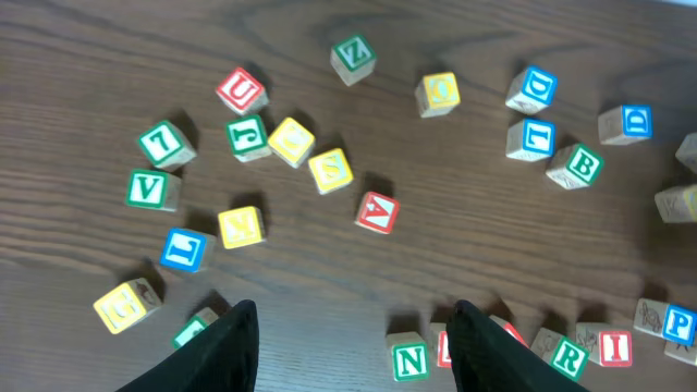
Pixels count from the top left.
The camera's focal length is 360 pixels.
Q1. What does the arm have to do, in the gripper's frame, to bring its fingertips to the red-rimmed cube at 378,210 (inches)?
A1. 0.9 to the right; 2.8 down; 7.7 forward

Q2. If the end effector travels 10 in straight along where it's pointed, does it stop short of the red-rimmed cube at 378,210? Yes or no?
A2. no

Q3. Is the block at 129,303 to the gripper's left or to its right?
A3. left

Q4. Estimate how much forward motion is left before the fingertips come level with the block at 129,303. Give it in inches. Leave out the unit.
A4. 5.5

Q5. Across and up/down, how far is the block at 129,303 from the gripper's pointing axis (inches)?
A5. 6.9 to the left; 4.9 down

